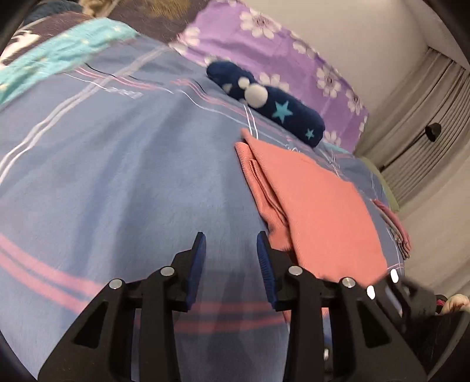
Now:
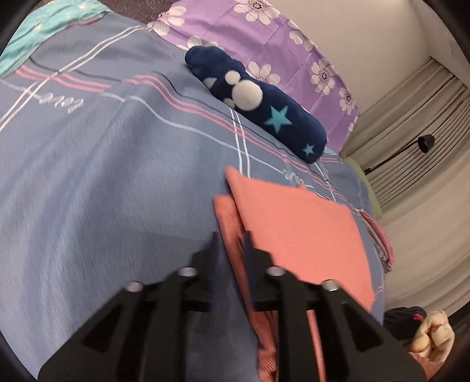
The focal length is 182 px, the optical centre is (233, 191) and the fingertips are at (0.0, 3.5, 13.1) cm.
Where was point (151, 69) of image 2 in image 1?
[185, 76]
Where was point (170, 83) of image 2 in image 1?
[200, 85]
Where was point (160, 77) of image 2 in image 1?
[193, 81]
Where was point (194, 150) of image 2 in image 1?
[219, 121]
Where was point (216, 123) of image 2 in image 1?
[233, 111]
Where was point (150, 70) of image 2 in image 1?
[185, 77]
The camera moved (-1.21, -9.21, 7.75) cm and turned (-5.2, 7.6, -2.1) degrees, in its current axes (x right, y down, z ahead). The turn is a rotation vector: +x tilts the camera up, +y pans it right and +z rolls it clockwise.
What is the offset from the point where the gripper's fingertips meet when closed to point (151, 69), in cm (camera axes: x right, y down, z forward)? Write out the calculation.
Match in image 1: (185, 76)
Lens distortion: too large to triangulate
Depth by eye: about 18.8 cm
Right of the camera: about -11.2 cm
Down from the camera: about -16.7 cm
Offset = (right, down, depth) - fingertips = (-11.2, -16.7, 18.8) - (0.0, 3.5, 13.1) = (-11.2, -20.2, 5.7) cm
Between the fingers? no
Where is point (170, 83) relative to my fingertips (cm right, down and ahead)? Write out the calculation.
Match in image 1: (200, 85)
Lens distortion: too large to triangulate
Depth by eye: about 20.1 cm
Right of the camera: about -8.3 cm
Down from the camera: about -14.5 cm
Offset = (right, down, depth) - fingertips = (-8.3, -14.5, 20.1) - (0.0, 3.5, 13.1) = (-8.3, -18.0, 7.0) cm
Between the fingers? no
